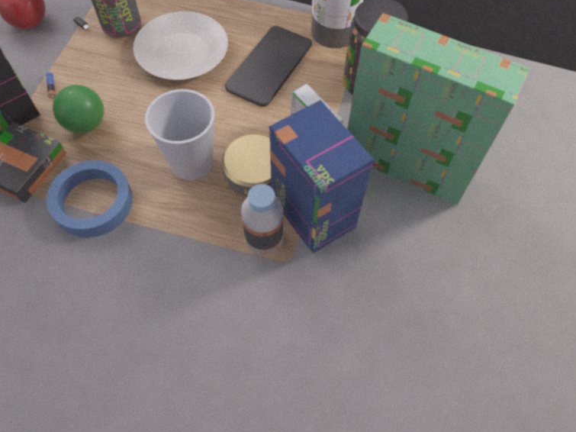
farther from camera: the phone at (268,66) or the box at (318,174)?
the phone
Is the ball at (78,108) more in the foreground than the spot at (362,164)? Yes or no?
no
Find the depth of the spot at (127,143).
approx. 767 millimetres
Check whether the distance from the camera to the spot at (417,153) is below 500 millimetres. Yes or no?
no
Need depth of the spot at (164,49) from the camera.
approx. 850 millimetres
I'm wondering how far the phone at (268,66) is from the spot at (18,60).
approx. 386 millimetres
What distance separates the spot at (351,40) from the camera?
approx. 736 millimetres
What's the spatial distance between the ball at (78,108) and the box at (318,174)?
approx. 364 millimetres
